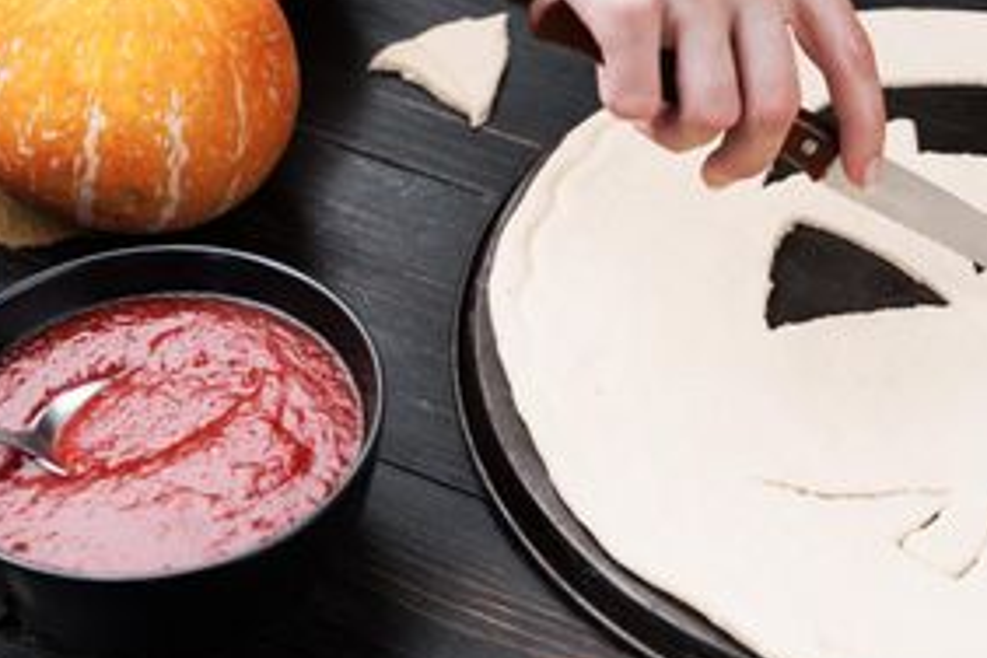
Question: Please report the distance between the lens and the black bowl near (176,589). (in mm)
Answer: 839 millimetres.

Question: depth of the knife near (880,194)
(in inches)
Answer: Approximately 37.4 inches.

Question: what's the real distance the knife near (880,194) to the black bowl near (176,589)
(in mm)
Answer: Straight line: 257 millimetres.

